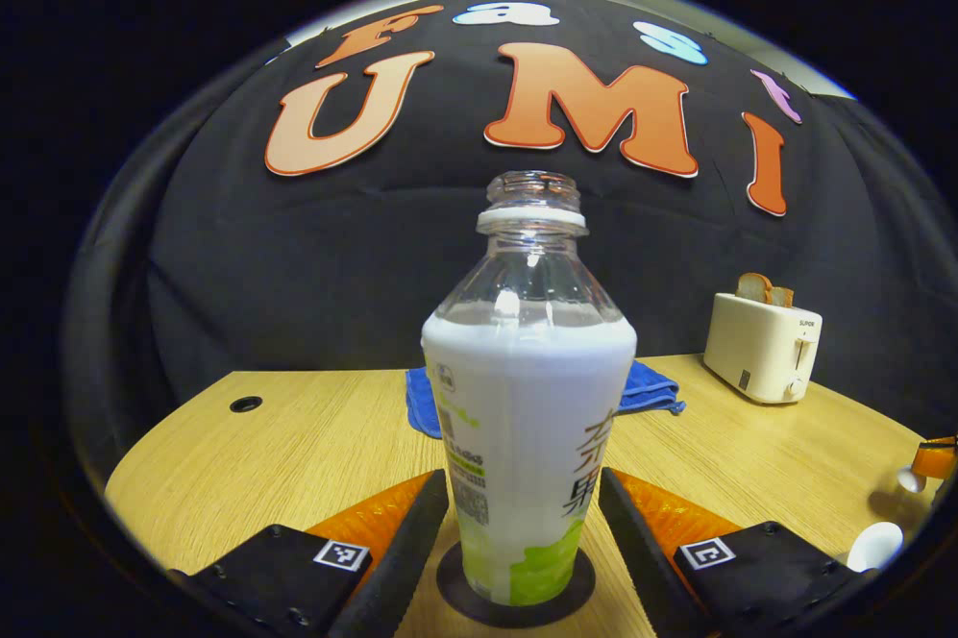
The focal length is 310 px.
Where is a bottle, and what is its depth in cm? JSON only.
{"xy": [526, 334], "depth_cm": 6.5}
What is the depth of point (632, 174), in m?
0.408
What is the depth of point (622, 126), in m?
0.361
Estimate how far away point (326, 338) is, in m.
0.430
